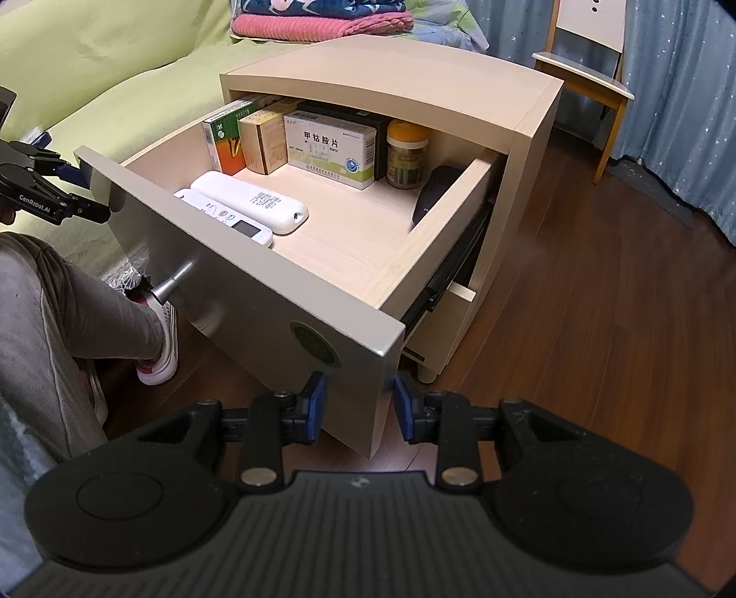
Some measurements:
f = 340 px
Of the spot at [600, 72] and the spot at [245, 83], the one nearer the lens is the spot at [245, 83].
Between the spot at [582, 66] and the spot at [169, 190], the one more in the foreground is the spot at [169, 190].
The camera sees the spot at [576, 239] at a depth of 86.2 cm.
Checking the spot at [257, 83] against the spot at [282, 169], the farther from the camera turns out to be the spot at [282, 169].
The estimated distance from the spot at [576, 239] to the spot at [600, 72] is 96.2 cm.
